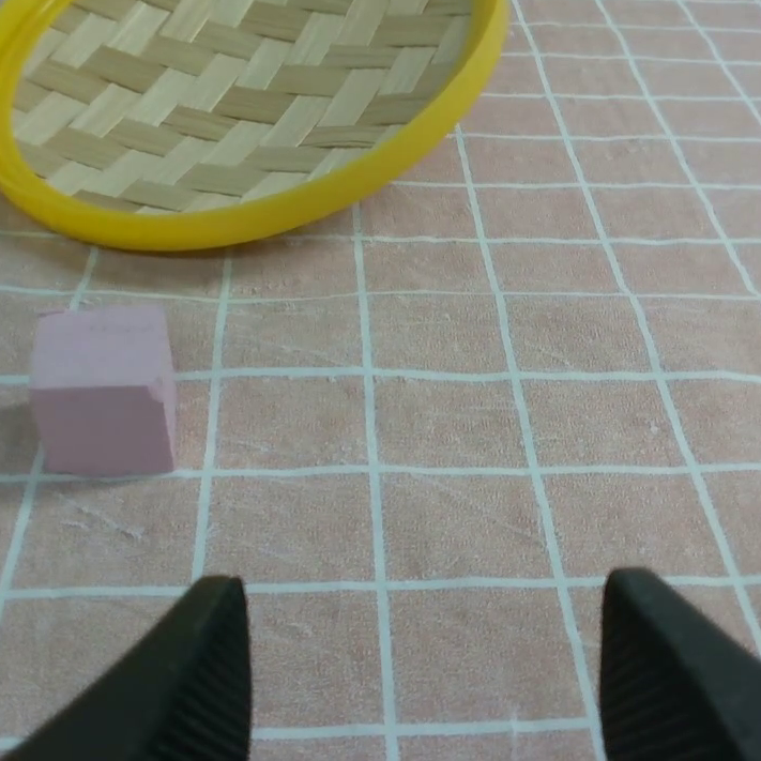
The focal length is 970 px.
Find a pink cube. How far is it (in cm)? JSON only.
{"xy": [104, 400], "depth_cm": 25.6}
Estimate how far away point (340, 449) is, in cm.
28.9
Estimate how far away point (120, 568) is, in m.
0.255
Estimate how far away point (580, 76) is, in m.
0.480
